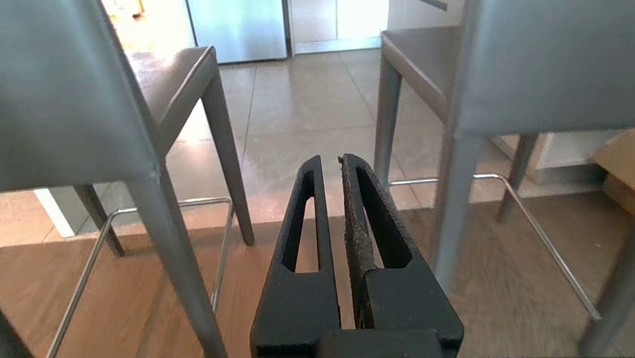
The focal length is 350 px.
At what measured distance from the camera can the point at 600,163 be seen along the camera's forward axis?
1.032 meters

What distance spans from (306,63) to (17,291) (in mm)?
1951

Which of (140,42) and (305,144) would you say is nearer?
(305,144)

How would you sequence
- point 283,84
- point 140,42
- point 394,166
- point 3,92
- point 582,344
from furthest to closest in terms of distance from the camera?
point 140,42 → point 283,84 → point 394,166 → point 582,344 → point 3,92

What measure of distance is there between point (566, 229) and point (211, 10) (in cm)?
224.6

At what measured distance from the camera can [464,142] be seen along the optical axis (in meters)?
0.446

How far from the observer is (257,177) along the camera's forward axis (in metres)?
1.332

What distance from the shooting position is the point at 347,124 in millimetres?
1632

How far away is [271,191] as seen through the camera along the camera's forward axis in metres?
1.254

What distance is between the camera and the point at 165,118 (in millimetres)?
442

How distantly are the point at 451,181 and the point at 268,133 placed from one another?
4.028 ft

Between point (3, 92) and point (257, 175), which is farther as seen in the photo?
point (257, 175)

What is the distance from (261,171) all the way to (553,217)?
0.983m

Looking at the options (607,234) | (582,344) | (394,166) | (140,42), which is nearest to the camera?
(582,344)

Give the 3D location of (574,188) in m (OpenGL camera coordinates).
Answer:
(0.841, -0.032, -1.160)

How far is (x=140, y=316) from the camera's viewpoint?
0.859 meters

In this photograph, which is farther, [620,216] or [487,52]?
[620,216]

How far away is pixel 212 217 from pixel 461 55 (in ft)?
3.143

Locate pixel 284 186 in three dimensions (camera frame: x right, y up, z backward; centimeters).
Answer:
(-11.9, -2.9, -127.9)

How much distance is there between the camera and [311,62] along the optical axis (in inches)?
94.08

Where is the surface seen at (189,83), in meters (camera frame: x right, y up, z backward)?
(-0.204, 0.153, -0.558)

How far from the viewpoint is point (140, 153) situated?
37.6 cm

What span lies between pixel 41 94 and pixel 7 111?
0.137ft
